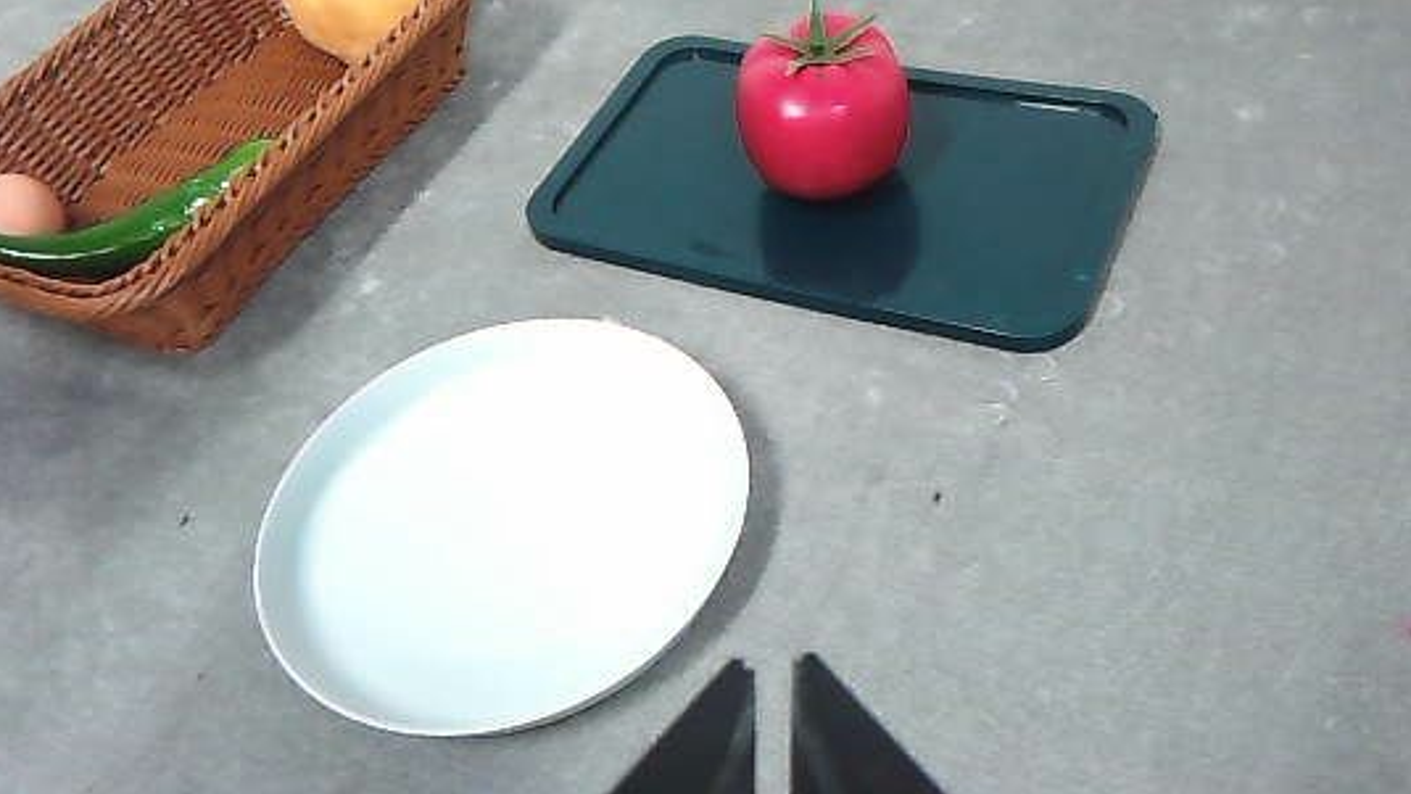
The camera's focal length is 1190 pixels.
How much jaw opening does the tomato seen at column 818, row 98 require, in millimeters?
~76 mm
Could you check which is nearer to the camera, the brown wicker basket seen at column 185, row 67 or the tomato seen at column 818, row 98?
The tomato
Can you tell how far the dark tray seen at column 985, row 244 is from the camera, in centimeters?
~51 cm
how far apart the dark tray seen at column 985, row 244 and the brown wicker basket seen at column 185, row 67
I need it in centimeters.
~45 cm
